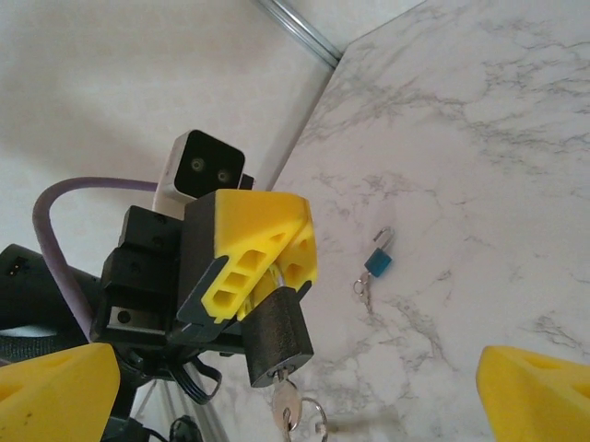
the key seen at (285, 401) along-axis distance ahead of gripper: 2.0 centimeters
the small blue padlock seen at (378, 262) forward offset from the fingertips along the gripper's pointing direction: 24.8 centimeters
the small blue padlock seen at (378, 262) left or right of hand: right
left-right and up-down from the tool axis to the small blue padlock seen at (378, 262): right 8.1 centimeters, down 11.7 centimeters
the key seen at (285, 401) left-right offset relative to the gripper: left 0.4 centimeters
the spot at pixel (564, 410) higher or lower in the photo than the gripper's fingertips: lower
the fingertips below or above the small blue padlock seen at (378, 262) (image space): below
